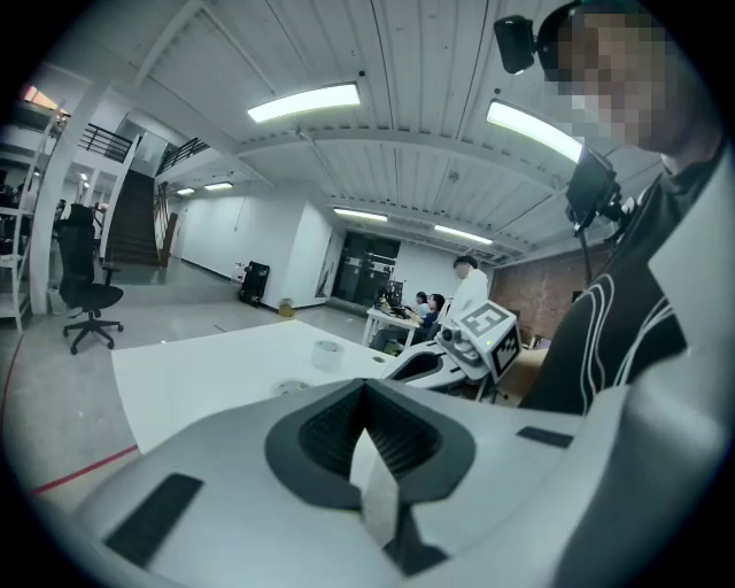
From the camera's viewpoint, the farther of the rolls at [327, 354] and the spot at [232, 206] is the spot at [232, 206].
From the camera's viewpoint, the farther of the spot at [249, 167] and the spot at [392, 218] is the spot at [392, 218].
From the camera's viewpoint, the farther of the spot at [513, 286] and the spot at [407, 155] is the spot at [513, 286].
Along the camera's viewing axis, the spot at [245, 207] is 3.15m out.
